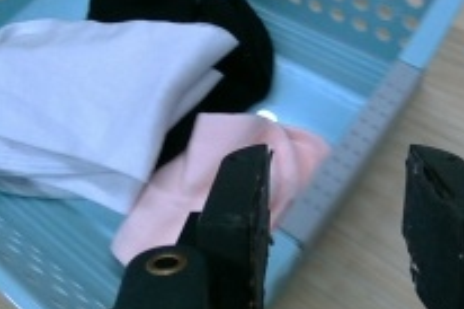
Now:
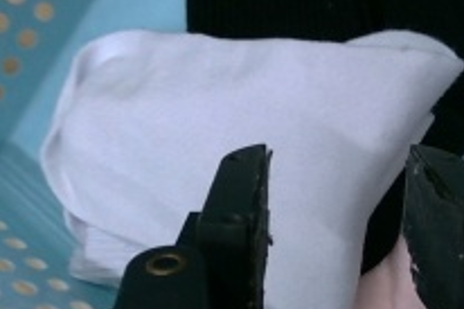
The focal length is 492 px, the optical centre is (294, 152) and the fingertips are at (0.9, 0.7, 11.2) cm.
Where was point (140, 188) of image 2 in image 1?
[30, 105]
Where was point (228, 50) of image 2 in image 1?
[106, 27]
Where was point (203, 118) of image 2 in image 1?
[82, 59]
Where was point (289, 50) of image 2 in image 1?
[141, 25]
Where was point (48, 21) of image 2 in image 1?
out of view
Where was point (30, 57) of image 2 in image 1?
out of view
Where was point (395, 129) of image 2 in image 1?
[194, 72]
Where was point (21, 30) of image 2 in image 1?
out of view
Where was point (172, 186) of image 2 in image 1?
[53, 101]
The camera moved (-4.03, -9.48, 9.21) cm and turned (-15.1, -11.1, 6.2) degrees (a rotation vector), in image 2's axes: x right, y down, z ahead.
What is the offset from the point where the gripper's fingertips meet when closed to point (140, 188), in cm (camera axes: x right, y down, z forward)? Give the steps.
In image 1: (30, 105)
Lens distortion: small
With the camera's turn undone = (30, 105) rotated by (15.1, 11.1, -6.2) degrees = (122, 1)
Disparity in y = 1 - 188 = -187 px
Pixels from centre = 1 - 152 = -151 px
Depth = (focal length * move down - pixels from centre * move ahead) / disparity = (492 * (-9.48) - (-151) * 9.21) / (-187) = (-4664.16 - (-1390.71)) / (-187) = -3273.45 / (-187) = 17.5 cm
Right of the camera = (x - centre x) * depth / focal length = (140 - 294) * 17.5 / 492 = -5.5 cm
Down from the camera = (y - centre y) * depth / focal length = (188 - 152) * 17.5 / 492 = 1.3 cm
From the fingertips = (right, down, depth) - fingertips = (-5.5, 1.3, 17.5) - (0.9, 0.7, 11.2) = (-6.4, 0.6, 6.3) cm
Between the fingers? no
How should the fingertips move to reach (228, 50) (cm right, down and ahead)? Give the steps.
In image 1: (106, 27)
Lens distortion: small
With the camera's turn undone = (106, 27) rotated by (15.1, 11.1, -6.2) degrees = (176, -94)
Disparity in y = -94 - 50 = -144 px
Pixels from centre = -94 - 152 = -246 px
Depth = (focal length * move down - pixels from centre * move ahead) / disparity = (492 * (-9.48) - (-246) * 9.21) / (-144) = (-4664.16 - (-2265.66)) / (-144) = -2398.5 / (-144) = 16.7 cm
Right of the camera = (x - centre x) * depth / focal length = (228 - 294) * 16.7 / 492 = -2.2 cm
Down from the camera = (y - centre y) * depth / focal length = (50 - 152) * 16.7 / 492 = -3.5 cm
From the fingertips = (right, down, depth) - fingertips = (-2.2, -3.5, 16.7) - (0.9, 0.7, 11.2) = (-3.1, -4.2, 5.5) cm
Between the fingers? no
